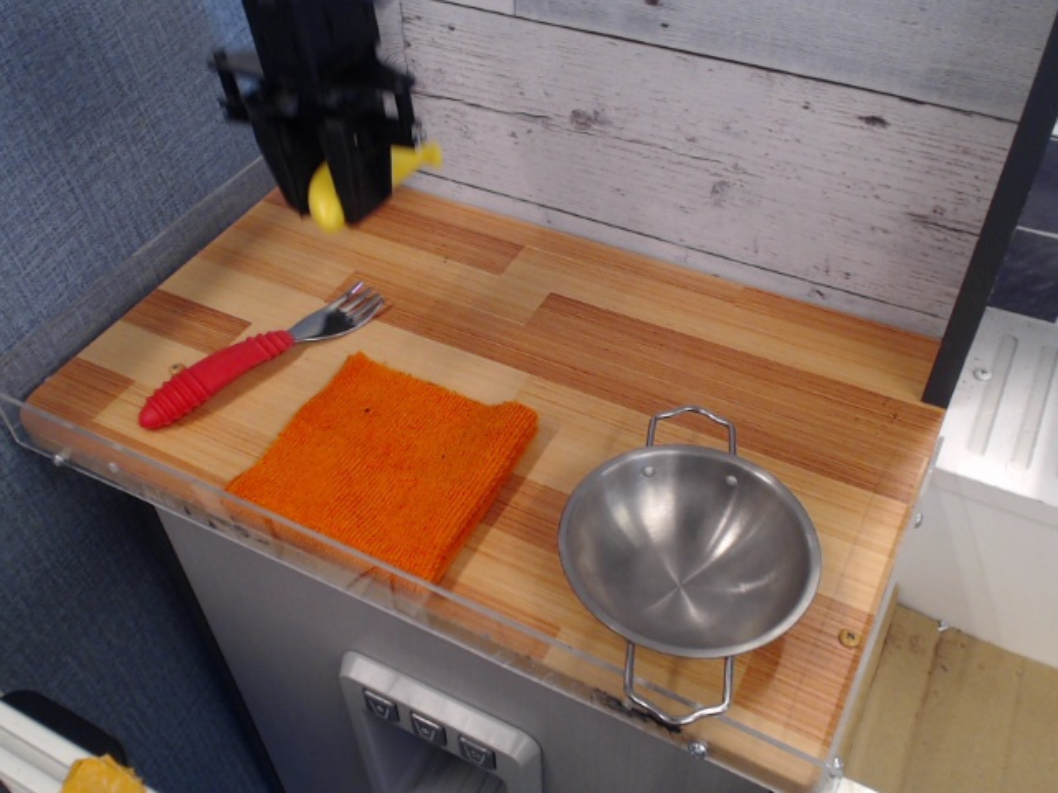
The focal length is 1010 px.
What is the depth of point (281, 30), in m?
0.39
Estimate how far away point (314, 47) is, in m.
0.39
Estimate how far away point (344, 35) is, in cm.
40.8
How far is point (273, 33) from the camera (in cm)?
39.4
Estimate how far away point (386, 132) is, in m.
0.41
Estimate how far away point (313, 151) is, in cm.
45.3
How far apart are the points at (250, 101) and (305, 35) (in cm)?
5.4
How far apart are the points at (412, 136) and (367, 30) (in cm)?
5.4
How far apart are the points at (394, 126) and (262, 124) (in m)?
0.06
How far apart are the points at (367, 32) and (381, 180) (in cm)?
6.2
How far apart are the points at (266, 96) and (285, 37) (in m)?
0.04
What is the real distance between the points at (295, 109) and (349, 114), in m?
0.03
